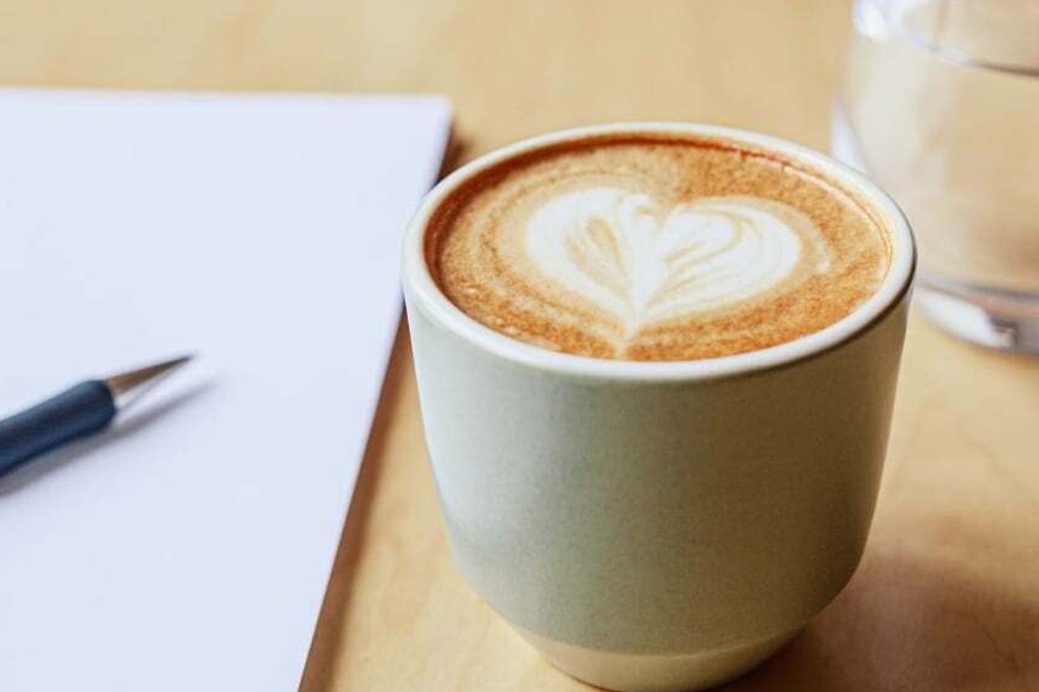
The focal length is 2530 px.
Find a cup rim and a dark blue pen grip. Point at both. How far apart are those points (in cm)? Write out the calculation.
Cup rim: at (664, 370), depth ≈ 38.0 cm
Dark blue pen grip: at (32, 432), depth ≈ 46.4 cm
Gap in the image plane ≈ 11.4 cm
Depth gap = 46.4 - 38.0 = 8.4 cm
Distance = √(gap in the image plane² + depth gap²) = √(11.4² + 8.4²) = 14.2 cm
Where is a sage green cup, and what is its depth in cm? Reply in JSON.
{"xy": [657, 469], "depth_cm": 38.7}
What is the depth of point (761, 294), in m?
0.412
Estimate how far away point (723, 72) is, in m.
0.630
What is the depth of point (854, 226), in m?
0.425
